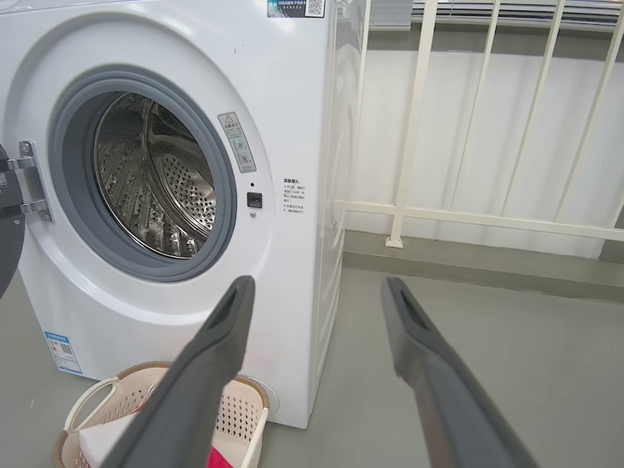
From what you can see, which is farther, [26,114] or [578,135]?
[578,135]

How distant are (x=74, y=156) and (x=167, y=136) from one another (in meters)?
0.347

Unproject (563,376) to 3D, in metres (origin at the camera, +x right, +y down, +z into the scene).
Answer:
(0.671, 0.380, 0.813)

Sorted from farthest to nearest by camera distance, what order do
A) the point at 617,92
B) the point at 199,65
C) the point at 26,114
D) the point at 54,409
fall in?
1. the point at 617,92
2. the point at 54,409
3. the point at 26,114
4. the point at 199,65

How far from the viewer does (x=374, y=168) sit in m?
1.430

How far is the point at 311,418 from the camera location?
664 millimetres

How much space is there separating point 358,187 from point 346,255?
12.88 inches

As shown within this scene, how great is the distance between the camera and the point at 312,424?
0.649 meters

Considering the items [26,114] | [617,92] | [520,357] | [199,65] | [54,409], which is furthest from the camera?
[617,92]

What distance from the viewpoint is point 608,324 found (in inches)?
41.26

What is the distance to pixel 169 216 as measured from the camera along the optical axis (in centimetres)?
93.2

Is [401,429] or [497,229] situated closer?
[401,429]

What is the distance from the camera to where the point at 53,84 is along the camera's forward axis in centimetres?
49.4

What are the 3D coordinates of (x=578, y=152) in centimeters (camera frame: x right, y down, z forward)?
(95.8, -29.5, 116.2)

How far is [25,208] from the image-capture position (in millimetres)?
542

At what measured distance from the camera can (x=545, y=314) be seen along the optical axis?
1.091 m

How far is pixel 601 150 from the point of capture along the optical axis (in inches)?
50.39

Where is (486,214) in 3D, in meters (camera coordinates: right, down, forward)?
(0.726, -0.079, 1.348)

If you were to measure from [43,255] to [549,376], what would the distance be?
1222 millimetres

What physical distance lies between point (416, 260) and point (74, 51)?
3.908 ft

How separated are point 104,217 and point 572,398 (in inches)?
45.45

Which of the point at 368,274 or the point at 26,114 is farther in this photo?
the point at 368,274

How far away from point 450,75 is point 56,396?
1642mm
